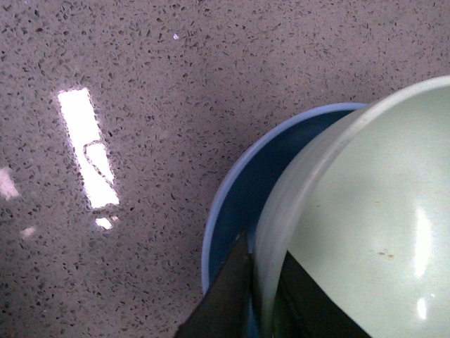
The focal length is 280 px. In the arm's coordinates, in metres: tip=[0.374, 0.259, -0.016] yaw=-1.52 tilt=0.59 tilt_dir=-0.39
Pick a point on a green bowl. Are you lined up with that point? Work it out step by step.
Green bowl: at (373, 212)
Going straight down, the gripper lands at: (206, 210)
Error right in the image ≈ 0.072 m
Error up in the image ≈ 0.003 m
Image right, in the arm's axes = (cos(yaw), sin(yaw)) = (cos(-1.52), sin(-1.52)) = (0.051, -0.999)
Image up, in the arm's axes = (-sin(yaw), cos(yaw)) = (0.999, 0.051)
Move = error right · image right + error up · image up = 0.072 · (0.051, -0.999) + 0.003 · (0.999, 0.051) = (0.007, -0.072) m
Target = tip + move = (0.374, 0.259) + (0.007, -0.072) = (0.381, 0.187) m
Length of the move = √(0.007² + (-0.072)²) = 0.072 m
Lined up (within 0.02 m)? 0.072 ≥ 0.02, so no
